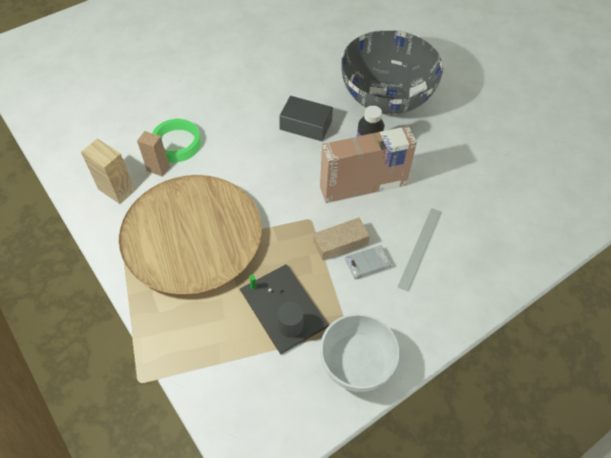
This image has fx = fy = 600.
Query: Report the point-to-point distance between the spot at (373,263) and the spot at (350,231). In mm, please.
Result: 70 millimeters.
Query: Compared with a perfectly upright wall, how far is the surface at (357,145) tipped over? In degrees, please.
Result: 90°.
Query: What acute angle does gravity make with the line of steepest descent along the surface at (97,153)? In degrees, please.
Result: 90°.
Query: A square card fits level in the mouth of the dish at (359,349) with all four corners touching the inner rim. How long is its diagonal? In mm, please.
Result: 113 millimeters.
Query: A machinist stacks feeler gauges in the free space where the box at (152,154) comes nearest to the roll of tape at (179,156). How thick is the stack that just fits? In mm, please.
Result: 10 millimeters.
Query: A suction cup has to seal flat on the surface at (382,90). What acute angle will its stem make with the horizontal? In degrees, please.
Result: 90°.
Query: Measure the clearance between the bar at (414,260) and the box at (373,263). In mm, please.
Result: 23 millimeters.
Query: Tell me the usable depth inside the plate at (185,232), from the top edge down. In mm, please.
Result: 21 millimeters.
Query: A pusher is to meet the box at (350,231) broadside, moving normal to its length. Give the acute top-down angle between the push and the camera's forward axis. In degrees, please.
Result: 23°.
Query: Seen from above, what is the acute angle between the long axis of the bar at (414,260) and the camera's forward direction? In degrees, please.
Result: 24°.
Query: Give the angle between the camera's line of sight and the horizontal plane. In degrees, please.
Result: 57°.
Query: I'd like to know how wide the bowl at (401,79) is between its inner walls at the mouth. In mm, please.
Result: 199 millimeters.
